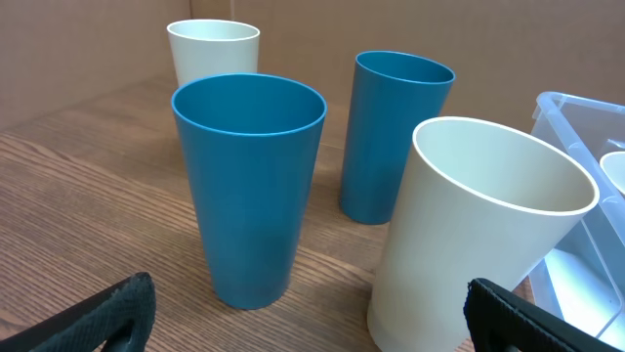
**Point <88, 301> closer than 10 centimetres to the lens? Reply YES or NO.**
YES

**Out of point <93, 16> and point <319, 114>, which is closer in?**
point <319, 114>

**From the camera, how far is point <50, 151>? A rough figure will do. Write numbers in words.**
forty centimetres

